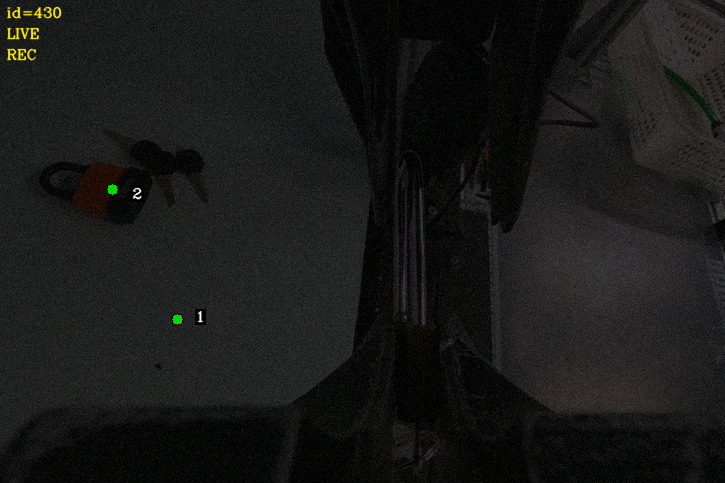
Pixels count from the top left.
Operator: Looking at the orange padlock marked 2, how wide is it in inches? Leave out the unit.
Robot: 1.6
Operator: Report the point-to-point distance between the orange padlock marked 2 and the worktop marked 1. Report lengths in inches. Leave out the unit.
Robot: 4.5
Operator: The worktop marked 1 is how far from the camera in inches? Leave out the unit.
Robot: 14.3
